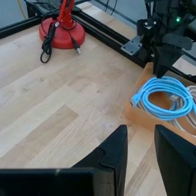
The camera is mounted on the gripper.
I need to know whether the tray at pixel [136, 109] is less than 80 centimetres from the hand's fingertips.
yes

